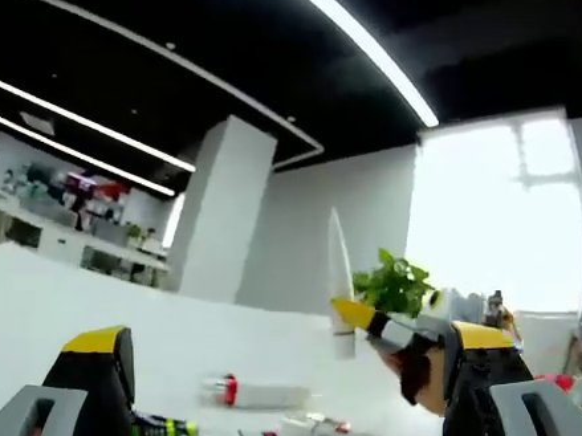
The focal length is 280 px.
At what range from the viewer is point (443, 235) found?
89.90 inches

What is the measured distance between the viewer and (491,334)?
8.4 cm

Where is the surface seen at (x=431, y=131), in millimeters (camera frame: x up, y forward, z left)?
(895, 2631, -1506)

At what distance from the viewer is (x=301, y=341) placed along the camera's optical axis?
0.83m

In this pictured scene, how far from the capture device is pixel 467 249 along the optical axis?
2.07 m

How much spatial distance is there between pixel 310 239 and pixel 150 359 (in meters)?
3.16

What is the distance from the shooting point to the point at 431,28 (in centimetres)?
154.0

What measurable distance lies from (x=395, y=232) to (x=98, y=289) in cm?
252.4

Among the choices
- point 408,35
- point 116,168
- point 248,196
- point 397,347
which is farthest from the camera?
point 116,168

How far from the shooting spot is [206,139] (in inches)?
136.65

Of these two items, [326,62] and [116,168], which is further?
[116,168]

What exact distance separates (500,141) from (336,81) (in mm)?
1708

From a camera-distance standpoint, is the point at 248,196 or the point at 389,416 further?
the point at 248,196

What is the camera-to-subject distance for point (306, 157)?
3892mm

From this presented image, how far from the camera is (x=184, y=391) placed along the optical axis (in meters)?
0.30

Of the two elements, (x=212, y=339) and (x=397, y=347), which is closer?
(x=397, y=347)

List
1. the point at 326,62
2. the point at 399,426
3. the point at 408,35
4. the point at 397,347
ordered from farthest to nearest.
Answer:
the point at 326,62 → the point at 408,35 → the point at 399,426 → the point at 397,347

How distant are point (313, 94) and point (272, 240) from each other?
2.15 metres

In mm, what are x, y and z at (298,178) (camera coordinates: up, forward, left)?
(581, 4108, -118)

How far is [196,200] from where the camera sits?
2.98 meters

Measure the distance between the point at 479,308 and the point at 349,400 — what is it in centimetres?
26.4

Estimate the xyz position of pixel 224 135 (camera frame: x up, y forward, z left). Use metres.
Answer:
(0.927, 3.033, 0.751)

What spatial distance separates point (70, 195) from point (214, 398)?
16.862 ft
